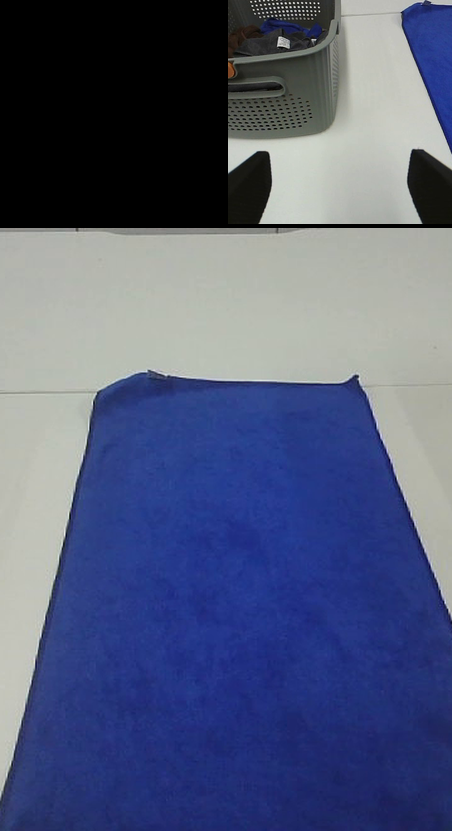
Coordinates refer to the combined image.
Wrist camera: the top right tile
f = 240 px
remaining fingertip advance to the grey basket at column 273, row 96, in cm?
20.6cm
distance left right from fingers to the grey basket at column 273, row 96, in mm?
left by 86mm
